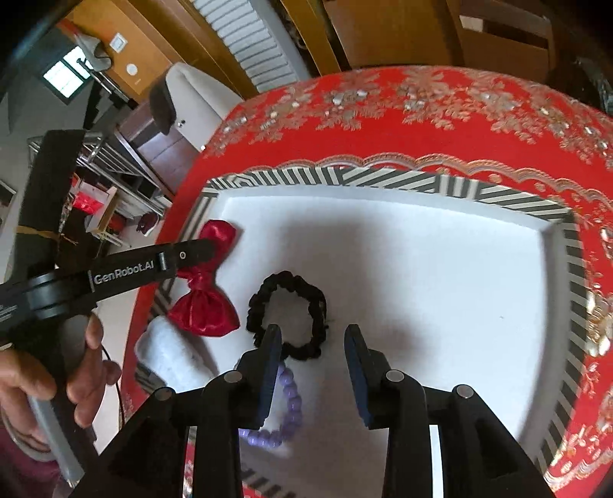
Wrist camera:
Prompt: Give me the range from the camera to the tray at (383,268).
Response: Approximately 15.5 cm.

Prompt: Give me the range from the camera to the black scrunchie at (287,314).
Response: Approximately 17.0 cm.

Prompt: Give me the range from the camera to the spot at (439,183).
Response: Approximately 13.0 cm.

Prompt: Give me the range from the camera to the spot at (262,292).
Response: Approximately 17.4 cm.

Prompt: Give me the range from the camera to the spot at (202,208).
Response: Approximately 22.2 cm.

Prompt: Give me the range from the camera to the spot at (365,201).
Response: Approximately 17.7 cm.

